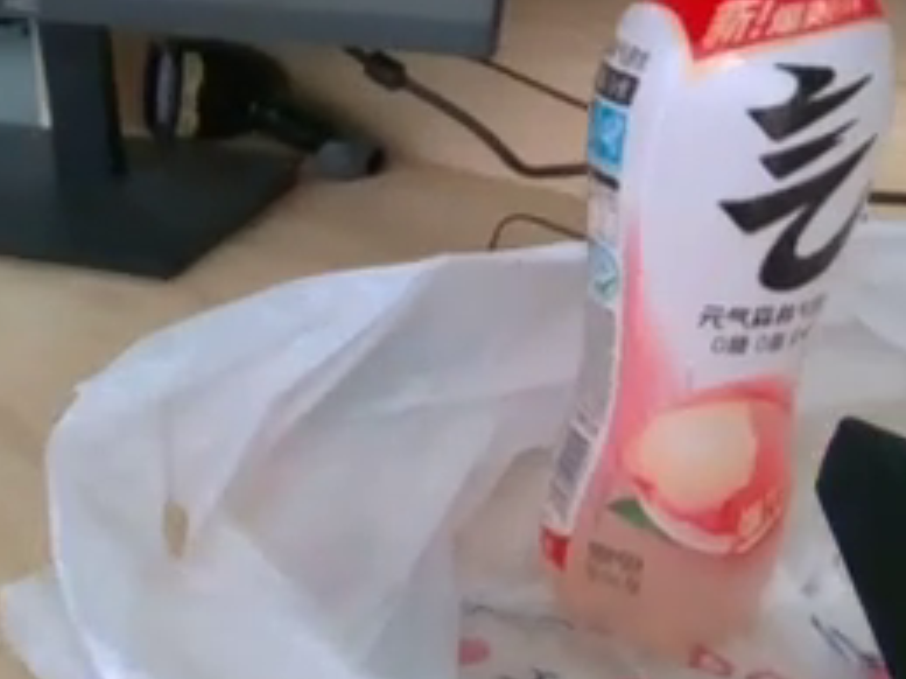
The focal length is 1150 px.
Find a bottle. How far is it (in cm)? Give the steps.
Position in the image: (739, 124)
Edges: (589, 221), (829, 285)
Apparent span = √((829 - 589)² + (285 - 221)²) = 248 px
Real span ≈ 5.8 cm
Distance from the camera = focal length · real span / apparent span = 1150 · 5.8 / 248 = 26.9 cm
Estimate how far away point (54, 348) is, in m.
0.530
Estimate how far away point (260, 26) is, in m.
0.557
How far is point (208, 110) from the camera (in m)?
0.754
